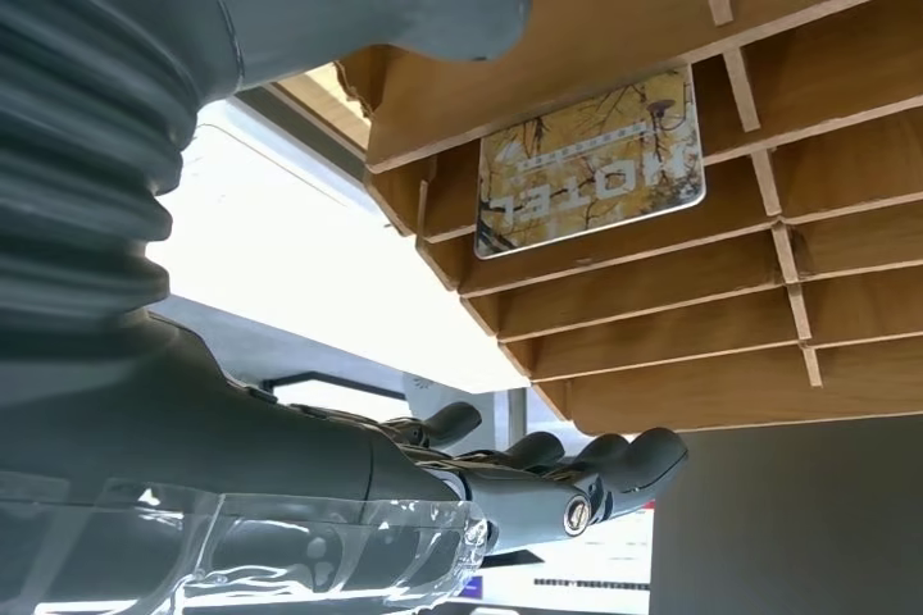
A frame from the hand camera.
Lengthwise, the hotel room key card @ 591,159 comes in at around 5.3 cm.
